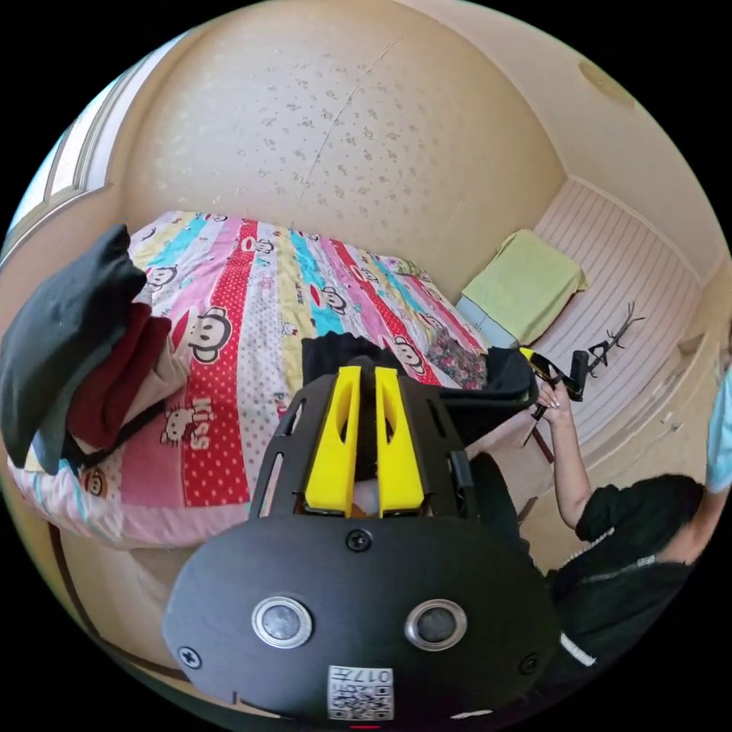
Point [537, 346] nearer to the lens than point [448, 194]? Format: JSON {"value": false}
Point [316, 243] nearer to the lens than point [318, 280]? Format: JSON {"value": false}
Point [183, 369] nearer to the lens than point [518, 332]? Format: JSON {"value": true}
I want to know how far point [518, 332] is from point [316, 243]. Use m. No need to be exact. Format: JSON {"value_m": 2.0}
